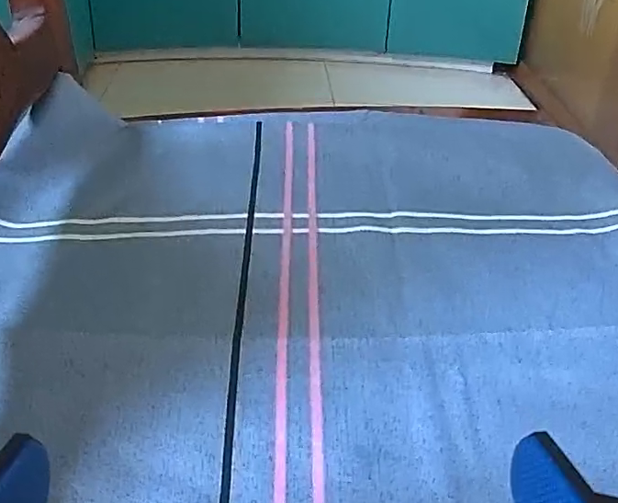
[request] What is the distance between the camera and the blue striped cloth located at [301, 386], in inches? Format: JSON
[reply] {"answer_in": 9.2}
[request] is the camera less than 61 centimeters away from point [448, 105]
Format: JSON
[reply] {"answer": false}
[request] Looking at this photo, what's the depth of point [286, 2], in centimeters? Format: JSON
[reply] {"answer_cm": 146.1}
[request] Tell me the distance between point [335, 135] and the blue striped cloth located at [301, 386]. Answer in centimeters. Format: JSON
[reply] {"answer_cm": 19.7}
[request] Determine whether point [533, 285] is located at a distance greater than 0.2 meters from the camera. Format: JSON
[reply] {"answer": true}
